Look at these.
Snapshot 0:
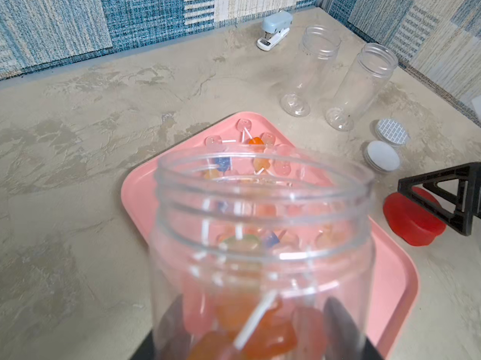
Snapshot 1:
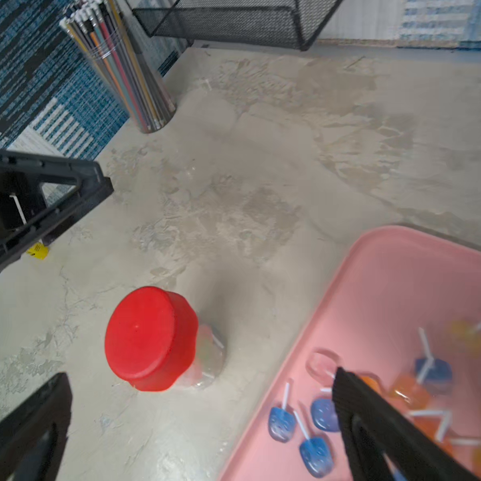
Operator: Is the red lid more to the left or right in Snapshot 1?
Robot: Left
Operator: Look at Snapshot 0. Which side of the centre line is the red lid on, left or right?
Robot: Right
